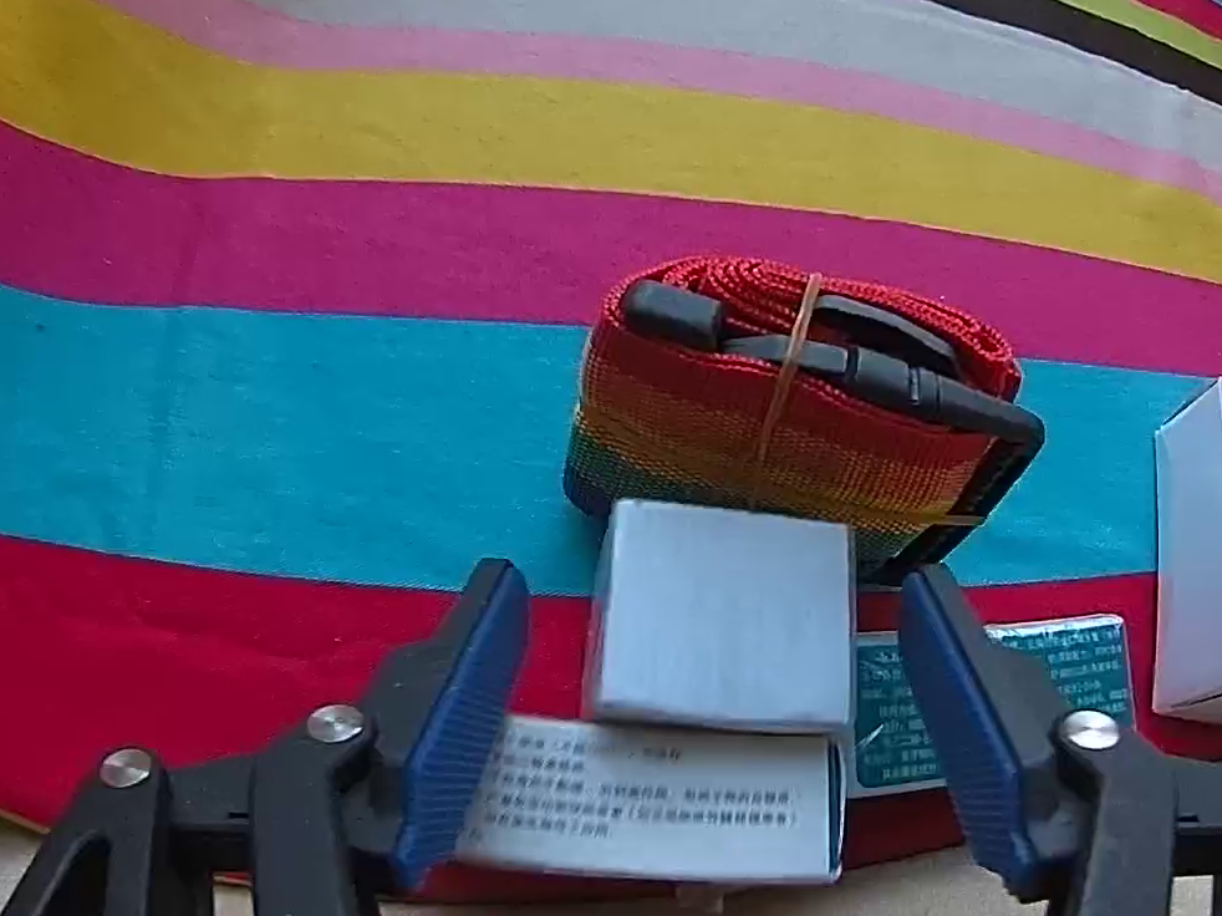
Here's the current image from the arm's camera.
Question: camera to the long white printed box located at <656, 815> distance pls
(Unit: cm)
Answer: 9.9 centimeters

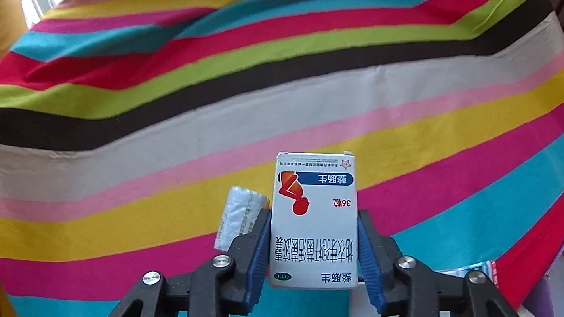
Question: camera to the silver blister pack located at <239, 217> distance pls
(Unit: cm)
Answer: 14.2 centimeters

